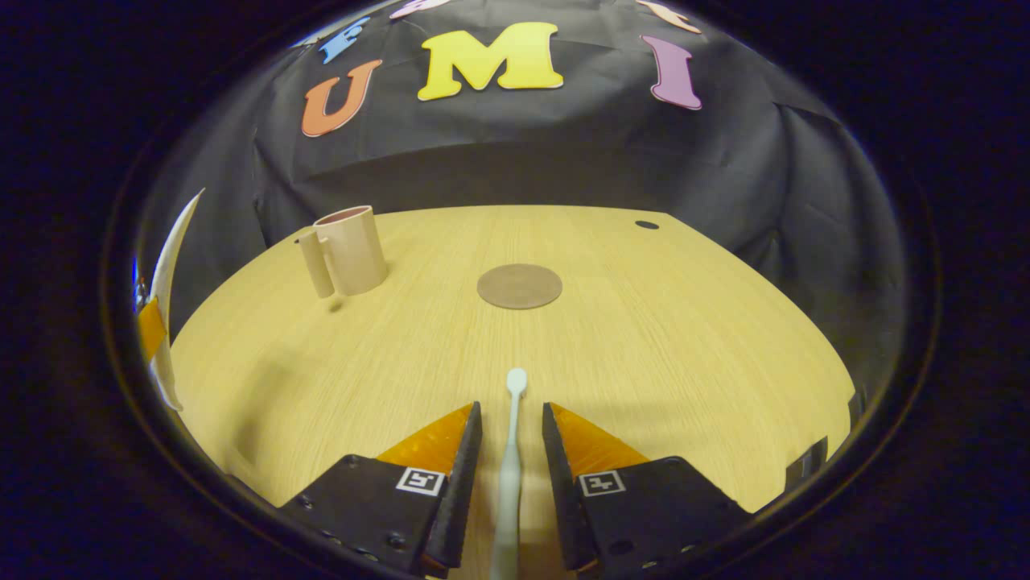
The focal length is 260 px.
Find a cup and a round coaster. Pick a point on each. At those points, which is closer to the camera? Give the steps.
Cup: at (352, 248), depth ~ 26.5 cm
Round coaster: at (519, 286), depth ~ 30.1 cm
Comparison: 26.5 < 30.1
Closer: cup
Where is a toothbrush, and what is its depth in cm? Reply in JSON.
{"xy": [510, 451], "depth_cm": 12.8}
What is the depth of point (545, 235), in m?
0.45
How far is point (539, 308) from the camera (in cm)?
26.7
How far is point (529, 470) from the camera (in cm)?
12.5
